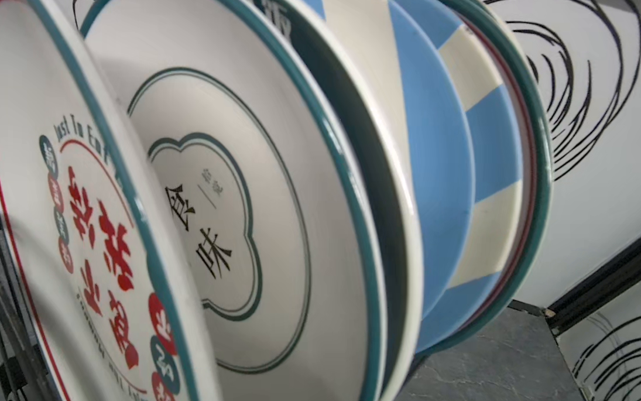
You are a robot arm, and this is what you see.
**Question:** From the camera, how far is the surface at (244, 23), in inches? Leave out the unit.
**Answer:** 4.0

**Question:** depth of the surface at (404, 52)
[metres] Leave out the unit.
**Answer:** 0.164

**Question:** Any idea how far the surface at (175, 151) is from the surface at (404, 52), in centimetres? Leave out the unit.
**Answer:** 9.4

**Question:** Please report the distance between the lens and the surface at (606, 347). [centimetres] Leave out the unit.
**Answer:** 71.1

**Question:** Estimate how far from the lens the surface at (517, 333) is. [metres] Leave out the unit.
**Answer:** 0.682

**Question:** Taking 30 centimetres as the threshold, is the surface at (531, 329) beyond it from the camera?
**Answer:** Yes.

